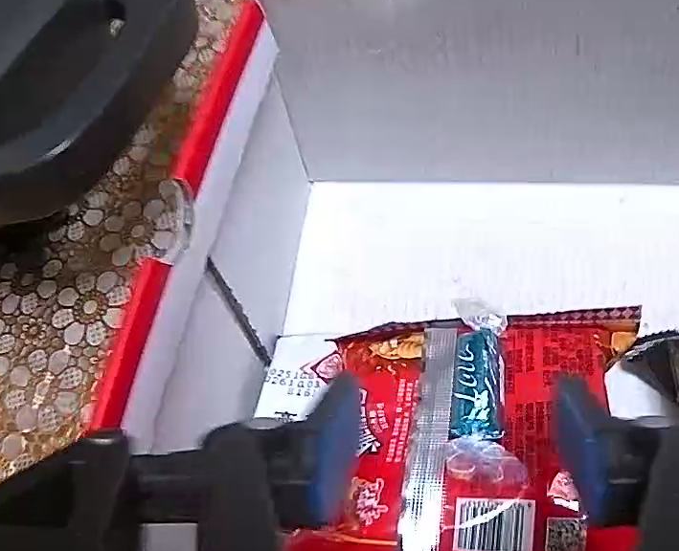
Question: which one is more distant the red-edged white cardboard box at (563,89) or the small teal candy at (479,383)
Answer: the red-edged white cardboard box

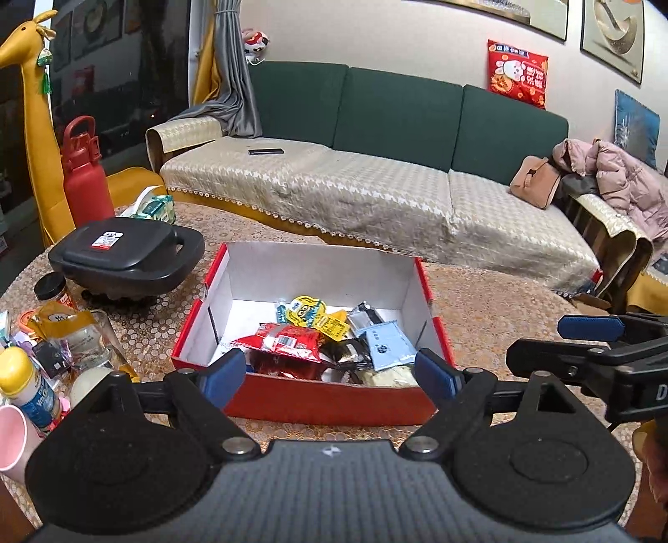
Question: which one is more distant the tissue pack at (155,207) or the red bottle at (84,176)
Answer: the tissue pack

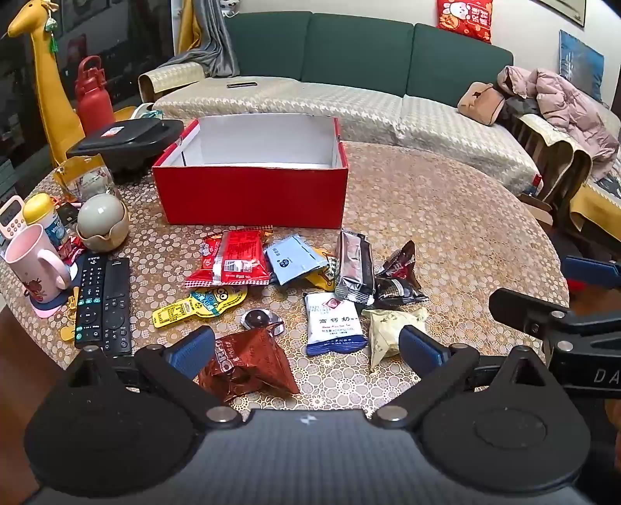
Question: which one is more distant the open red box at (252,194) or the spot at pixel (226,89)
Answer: the spot at pixel (226,89)

